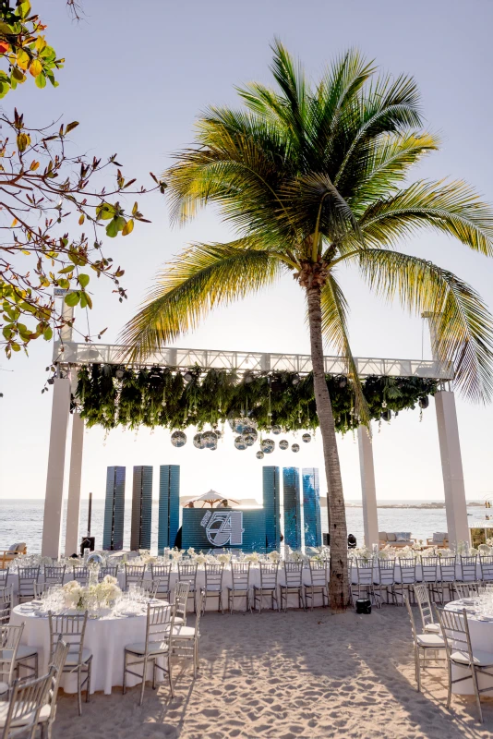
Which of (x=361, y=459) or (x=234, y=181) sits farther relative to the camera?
(x=361, y=459)

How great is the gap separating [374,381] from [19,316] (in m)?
12.1

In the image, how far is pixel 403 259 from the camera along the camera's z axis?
8273 mm

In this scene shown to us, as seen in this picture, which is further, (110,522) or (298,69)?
(110,522)

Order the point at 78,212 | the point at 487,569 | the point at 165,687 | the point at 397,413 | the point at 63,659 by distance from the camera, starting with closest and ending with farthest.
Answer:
the point at 78,212
the point at 63,659
the point at 165,687
the point at 487,569
the point at 397,413

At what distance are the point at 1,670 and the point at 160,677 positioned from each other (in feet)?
5.42

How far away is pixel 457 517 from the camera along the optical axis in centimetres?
1429

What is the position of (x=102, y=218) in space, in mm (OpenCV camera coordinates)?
(-536, -560, 2004)

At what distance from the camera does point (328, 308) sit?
1005 centimetres

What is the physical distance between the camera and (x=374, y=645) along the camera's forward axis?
737cm

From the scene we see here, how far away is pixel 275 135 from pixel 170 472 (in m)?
10.1

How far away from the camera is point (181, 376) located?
12469 mm

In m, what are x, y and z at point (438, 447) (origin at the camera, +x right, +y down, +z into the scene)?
(5.35, 2.18, 15.08)

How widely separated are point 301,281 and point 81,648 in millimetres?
6234

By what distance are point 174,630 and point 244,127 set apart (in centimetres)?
720

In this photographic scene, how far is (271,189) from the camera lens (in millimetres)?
8258

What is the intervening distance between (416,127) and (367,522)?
33.4 ft

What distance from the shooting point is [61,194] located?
2.08 m

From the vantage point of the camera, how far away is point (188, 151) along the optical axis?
8.21 m

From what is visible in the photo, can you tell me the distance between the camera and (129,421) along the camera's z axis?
12.9m

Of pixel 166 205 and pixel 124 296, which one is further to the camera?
pixel 166 205

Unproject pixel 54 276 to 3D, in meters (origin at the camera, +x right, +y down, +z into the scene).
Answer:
(-0.86, -0.42, 2.44)

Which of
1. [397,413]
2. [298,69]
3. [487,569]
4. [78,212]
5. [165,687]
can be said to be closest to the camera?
[78,212]
